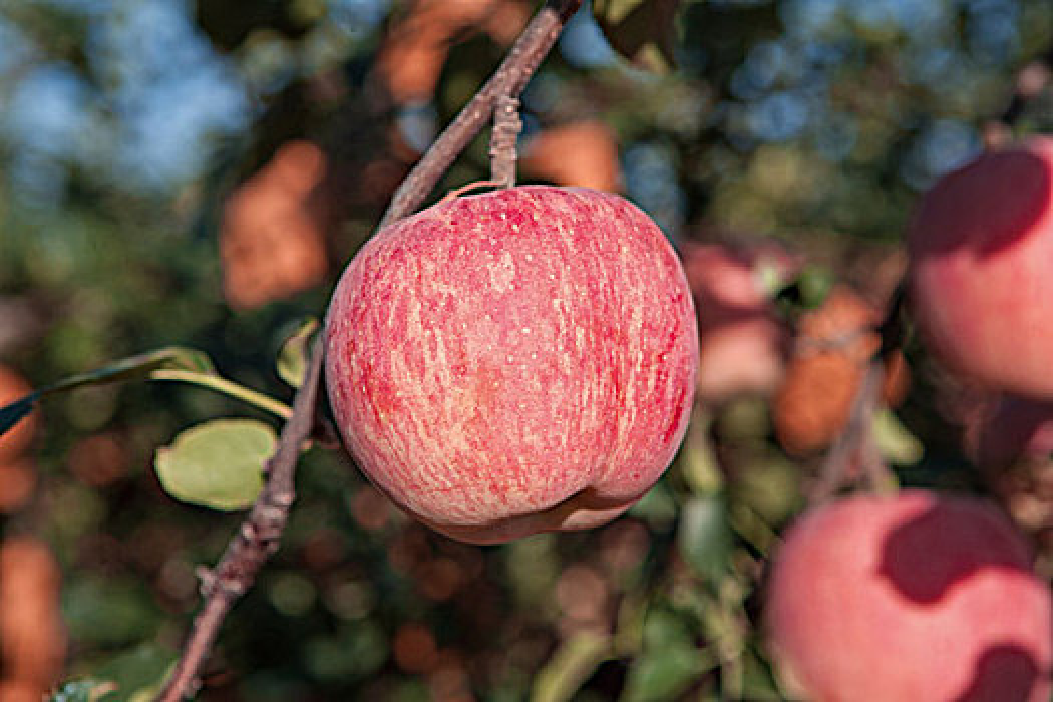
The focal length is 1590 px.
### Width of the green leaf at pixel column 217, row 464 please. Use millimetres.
approximately 22 millimetres

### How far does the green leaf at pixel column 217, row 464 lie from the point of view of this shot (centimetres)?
approximately 38.4 centimetres

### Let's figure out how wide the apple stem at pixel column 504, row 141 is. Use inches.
approximately 0.2 inches

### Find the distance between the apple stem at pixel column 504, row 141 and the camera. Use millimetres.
approximately 349 millimetres

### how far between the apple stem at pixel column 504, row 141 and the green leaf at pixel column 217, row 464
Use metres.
approximately 0.107 metres

